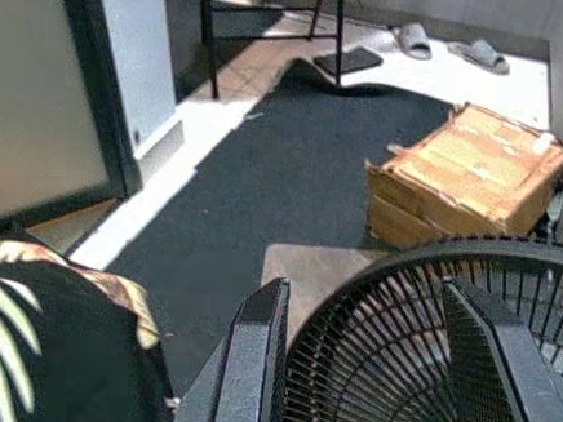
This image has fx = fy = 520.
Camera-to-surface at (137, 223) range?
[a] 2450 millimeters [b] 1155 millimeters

b

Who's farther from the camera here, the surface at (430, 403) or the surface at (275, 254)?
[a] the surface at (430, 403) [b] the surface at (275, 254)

b

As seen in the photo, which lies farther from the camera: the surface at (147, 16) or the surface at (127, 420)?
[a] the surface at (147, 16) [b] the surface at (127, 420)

a

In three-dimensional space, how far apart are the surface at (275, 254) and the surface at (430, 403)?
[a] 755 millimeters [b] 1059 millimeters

a

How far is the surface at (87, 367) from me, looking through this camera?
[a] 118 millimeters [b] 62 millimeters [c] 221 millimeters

c

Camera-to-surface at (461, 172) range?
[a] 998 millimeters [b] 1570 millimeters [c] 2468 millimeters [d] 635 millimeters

a

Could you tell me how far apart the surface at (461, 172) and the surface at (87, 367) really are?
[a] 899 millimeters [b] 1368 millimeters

a

